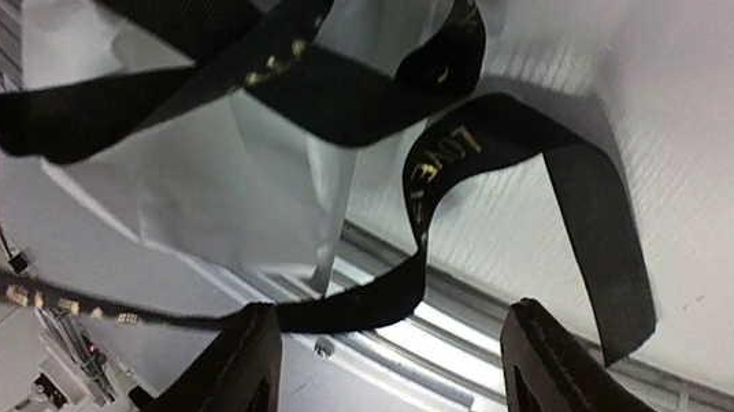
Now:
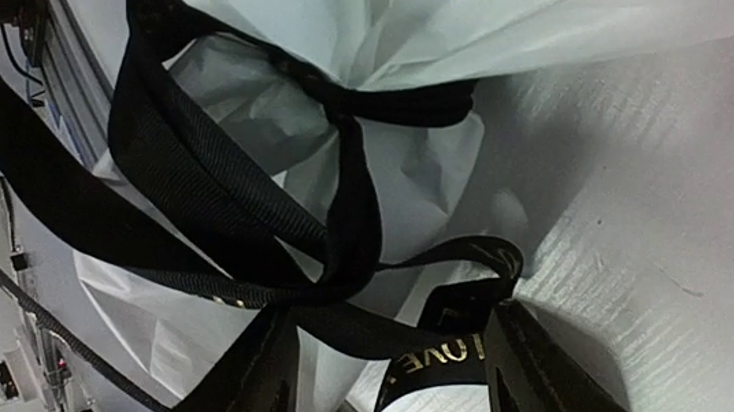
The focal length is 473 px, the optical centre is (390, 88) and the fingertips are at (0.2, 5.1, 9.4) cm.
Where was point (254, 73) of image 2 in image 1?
out of view
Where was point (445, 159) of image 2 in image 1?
out of view
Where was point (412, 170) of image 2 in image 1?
out of view
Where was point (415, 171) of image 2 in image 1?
out of view
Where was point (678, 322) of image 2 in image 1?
[665, 5]
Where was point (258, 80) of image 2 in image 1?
out of view
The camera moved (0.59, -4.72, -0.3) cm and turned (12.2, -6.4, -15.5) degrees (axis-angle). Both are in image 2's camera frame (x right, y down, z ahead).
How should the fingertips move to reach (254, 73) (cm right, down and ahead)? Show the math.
In image 1: out of view, so can't triangulate
Depth ≈ 10.9 cm
Right of the camera = (x - centre x) * depth / focal length = (254 - 390) * 10.9 / 473 = -3.1 cm
Down from the camera = (y - centre y) * depth / focal length = (73 - 88) * 10.9 / 473 = -0.3 cm
From the fingertips = (right, down, depth) - fingertips = (-3.1, -0.3, 10.9) - (0.2, 5.1, 9.4) = (-3.3, -5.4, 1.5) cm
Would the fingertips close on that exact spot? no
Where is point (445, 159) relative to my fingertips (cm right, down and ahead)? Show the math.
In image 1: out of view, so can't triangulate
Depth ≈ 12.1 cm
Right of the camera = (x - centre x) * depth / focal length = (445 - 390) * 12.1 / 473 = 1.4 cm
Down from the camera = (y - centre y) * depth / focal length = (159 - 88) * 12.1 / 473 = 1.8 cm
From the fingertips = (right, down, depth) - fingertips = (1.4, 1.8, 12.1) - (0.2, 5.1, 9.4) = (1.2, -3.3, 2.7) cm
Would the fingertips close on that exact spot? no
